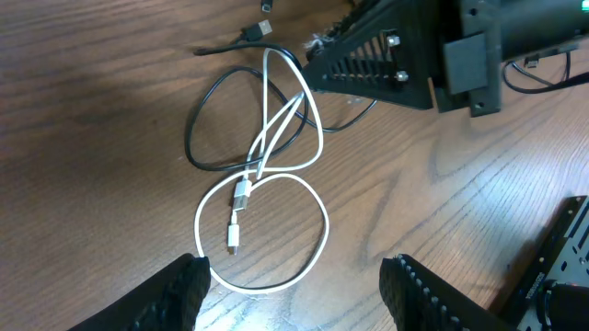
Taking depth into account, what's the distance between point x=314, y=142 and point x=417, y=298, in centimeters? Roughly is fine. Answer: 23 centimeters
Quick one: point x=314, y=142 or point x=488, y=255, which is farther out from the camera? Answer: Point x=488, y=255
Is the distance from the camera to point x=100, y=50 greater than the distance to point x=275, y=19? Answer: No
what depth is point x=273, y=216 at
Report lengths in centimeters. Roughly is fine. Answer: 27 centimeters
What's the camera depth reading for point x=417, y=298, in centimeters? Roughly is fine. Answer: 8 centimeters
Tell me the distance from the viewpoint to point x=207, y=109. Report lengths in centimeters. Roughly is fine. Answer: 26 centimeters
